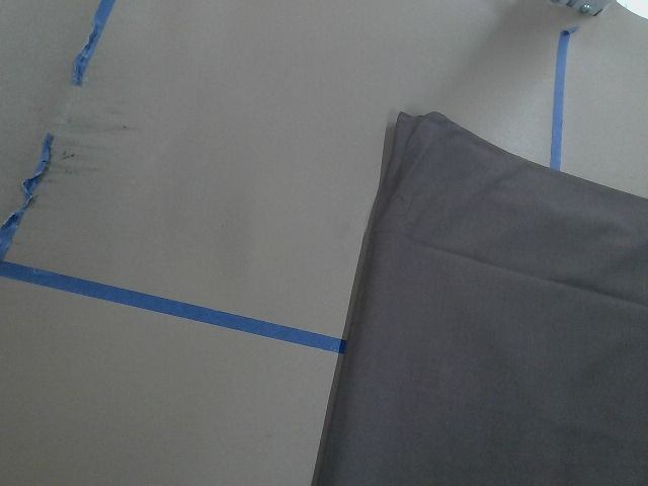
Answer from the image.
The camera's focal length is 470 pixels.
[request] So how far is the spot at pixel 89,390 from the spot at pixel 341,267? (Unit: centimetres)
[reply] 18.6 cm.
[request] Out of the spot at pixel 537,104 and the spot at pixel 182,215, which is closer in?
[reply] The spot at pixel 182,215.
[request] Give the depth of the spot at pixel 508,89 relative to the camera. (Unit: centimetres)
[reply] 42.8 cm.
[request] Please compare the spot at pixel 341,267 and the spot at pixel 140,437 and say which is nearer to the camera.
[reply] The spot at pixel 140,437.
